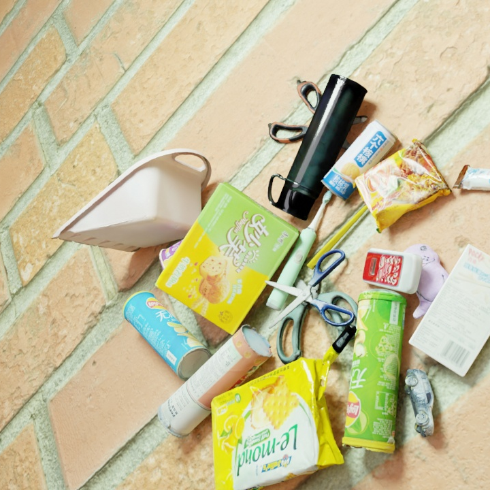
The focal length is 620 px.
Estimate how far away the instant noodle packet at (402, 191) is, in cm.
95.3
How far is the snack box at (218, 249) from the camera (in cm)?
105.3
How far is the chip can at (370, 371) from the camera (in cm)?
87.3
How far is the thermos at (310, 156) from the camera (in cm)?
105.6
